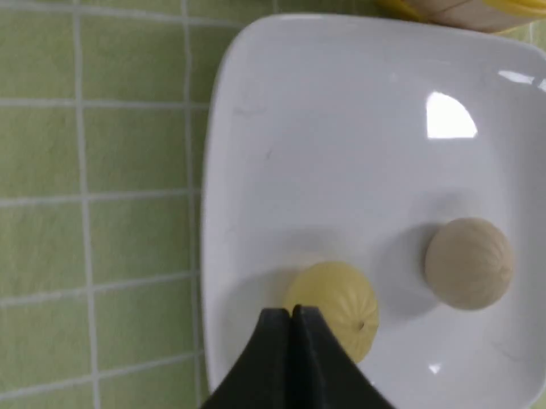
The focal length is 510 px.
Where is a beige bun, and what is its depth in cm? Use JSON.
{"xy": [468, 263], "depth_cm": 28.2}
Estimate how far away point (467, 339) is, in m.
0.334
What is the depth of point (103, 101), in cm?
23.1
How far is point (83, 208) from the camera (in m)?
0.230
